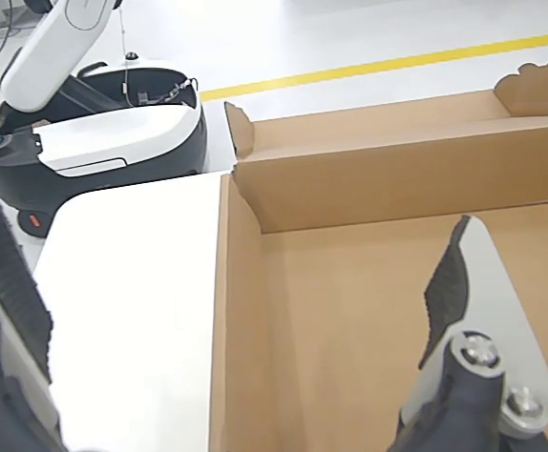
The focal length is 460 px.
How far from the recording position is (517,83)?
20.28 inches

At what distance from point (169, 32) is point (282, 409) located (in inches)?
107.46

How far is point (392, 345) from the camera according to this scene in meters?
0.305

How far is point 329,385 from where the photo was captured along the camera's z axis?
0.948 ft

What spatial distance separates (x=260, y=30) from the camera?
2.485 m

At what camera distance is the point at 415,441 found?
7.5 cm

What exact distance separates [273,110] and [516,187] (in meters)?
1.633

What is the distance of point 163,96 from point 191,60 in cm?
87.3

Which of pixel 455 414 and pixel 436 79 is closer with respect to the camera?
pixel 455 414

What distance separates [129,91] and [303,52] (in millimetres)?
1026

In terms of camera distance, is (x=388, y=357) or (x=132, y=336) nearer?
(x=388, y=357)

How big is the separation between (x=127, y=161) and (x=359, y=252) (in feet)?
3.470

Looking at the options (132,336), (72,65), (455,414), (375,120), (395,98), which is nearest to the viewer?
(455,414)

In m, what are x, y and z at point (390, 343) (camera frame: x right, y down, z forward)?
(0.074, 0.075, 0.306)

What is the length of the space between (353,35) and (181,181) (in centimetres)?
213.1

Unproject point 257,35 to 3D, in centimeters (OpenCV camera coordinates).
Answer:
(-8.7, -104.2, 243.6)

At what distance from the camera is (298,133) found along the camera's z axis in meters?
0.575

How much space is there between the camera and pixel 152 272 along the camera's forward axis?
385 mm

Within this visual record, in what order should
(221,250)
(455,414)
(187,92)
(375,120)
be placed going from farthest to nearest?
(187,92), (375,120), (221,250), (455,414)

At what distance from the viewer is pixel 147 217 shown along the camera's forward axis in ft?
1.411

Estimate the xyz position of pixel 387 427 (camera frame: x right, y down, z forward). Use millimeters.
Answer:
(63, 113, 268)

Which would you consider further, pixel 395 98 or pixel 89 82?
pixel 395 98

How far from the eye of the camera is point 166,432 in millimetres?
293
